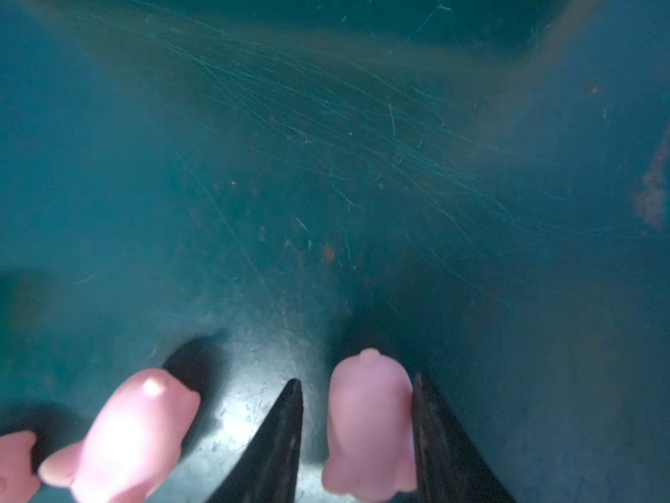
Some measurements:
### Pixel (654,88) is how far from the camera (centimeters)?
It's roughly 10.8 cm from the lens.

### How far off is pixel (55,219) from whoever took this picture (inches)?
The camera is 5.6 in from pixel (55,219).

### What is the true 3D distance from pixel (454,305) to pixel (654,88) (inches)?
Close to 4.8 in.

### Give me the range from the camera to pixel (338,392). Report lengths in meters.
About 0.086 m.

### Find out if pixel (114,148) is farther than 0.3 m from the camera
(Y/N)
N

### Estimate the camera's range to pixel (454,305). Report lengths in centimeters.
That's 11.5 cm.

